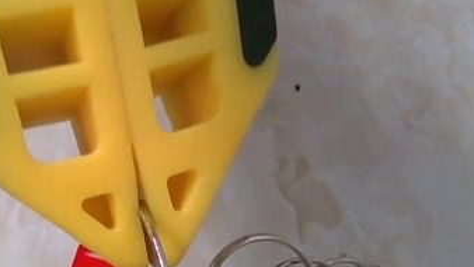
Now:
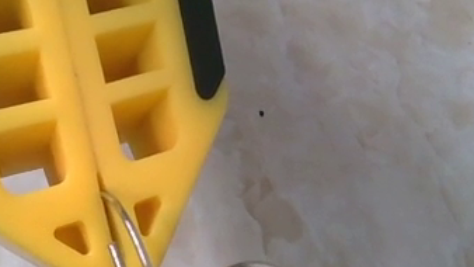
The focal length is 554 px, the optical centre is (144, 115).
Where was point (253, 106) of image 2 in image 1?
[288, 79]
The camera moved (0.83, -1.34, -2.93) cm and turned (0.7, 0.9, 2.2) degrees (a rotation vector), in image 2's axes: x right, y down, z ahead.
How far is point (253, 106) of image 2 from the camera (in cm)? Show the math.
Same point in image 1: (288, 79)
Lens distortion: small
Without the rotation = (288, 79) rotated by (-0.7, -0.9, -2.2) degrees = (277, 81)
Disparity in y = 81 - 106 = -25 px
Pixels from centre = 81 - 115 = -34 px
Depth = (focal length * move down - pixels from centre * move ahead) / disparity = (554 * (-1.34) - (-34) * (-2.93)) / (-25) = (-742.36 - 99.62) / (-25) = -841.98 / (-25) = 33.7 cm
